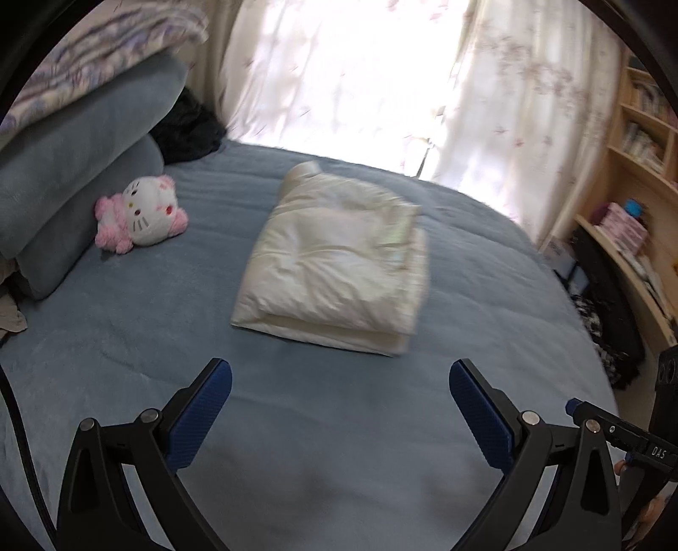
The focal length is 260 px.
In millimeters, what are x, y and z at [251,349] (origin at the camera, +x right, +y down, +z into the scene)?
(-120, 89, 345)

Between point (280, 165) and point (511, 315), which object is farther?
point (280, 165)

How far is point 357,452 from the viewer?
266 mm

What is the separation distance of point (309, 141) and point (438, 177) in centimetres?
69.3

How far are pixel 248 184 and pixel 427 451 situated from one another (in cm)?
75.4

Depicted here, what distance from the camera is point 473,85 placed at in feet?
2.724

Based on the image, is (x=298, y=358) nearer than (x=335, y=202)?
Yes

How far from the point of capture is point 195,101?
2.701 ft

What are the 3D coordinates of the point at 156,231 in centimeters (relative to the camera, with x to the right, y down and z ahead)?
(-36.7, -11.0, 43.1)

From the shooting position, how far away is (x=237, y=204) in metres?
0.597

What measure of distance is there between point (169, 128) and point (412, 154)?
1150mm

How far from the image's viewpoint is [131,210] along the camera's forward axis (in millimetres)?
390

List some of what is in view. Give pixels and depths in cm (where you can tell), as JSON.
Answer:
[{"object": "blue bed", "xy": [339, 444], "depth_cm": 27.0}, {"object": "grey pillows", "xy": [63, 190]}, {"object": "cream padded jacket", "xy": [339, 263], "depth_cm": 36.4}]

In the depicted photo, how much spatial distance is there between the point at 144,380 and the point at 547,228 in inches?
70.55

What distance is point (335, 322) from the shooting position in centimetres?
35.1

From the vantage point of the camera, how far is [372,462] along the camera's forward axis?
25.9 cm

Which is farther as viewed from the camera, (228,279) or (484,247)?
(484,247)

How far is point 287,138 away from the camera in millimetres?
1157
